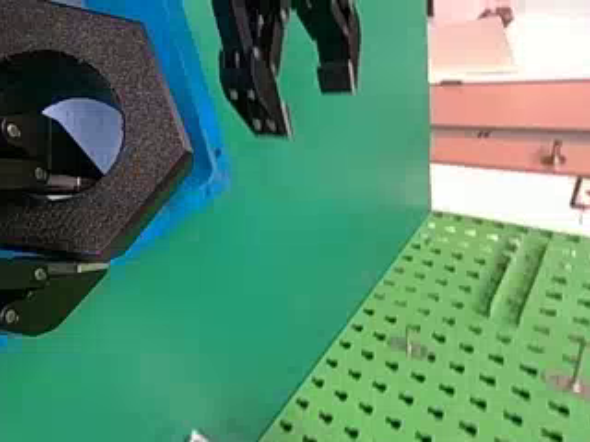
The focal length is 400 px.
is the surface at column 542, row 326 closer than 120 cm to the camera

yes

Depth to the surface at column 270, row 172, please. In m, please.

roughly 0.561 m

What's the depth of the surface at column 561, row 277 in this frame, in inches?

roughly 33.0 in

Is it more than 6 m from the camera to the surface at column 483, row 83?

no

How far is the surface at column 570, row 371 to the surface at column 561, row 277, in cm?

roughly 22.9 cm

